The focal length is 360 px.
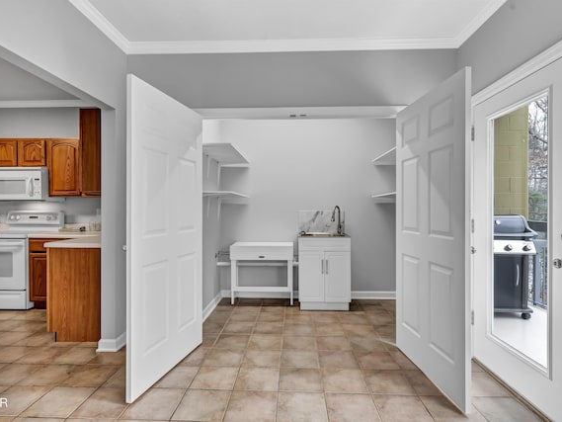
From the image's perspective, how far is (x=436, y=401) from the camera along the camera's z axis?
7.18 feet

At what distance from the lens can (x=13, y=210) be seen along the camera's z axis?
4.74 metres

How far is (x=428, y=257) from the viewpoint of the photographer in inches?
96.4

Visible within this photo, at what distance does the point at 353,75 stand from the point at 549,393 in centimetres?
259

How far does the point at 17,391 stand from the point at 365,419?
2192 mm

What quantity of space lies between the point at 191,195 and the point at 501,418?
2.50m

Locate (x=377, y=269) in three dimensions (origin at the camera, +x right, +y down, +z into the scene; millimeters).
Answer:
(1305, 786, 4842)

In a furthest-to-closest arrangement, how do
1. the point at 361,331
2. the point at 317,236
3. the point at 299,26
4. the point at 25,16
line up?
the point at 317,236, the point at 361,331, the point at 299,26, the point at 25,16

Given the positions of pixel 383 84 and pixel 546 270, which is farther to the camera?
pixel 383 84

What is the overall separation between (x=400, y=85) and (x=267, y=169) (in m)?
2.20

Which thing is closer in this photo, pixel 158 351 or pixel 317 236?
pixel 158 351

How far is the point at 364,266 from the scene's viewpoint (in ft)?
15.9

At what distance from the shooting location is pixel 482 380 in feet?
8.04

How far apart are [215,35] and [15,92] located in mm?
2728

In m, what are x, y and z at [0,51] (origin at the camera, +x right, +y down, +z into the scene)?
(-1.48, -0.84, 1.89)

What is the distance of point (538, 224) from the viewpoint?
2.08 m

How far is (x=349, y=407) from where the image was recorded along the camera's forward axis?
83.7 inches

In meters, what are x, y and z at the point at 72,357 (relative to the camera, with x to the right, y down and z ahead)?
(-1.66, 1.16, 2.84)

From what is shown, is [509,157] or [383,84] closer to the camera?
[509,157]

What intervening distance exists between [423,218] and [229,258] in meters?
2.88

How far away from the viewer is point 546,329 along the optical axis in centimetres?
202

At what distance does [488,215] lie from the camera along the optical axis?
255 cm

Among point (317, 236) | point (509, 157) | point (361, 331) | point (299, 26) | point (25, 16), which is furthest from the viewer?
point (317, 236)
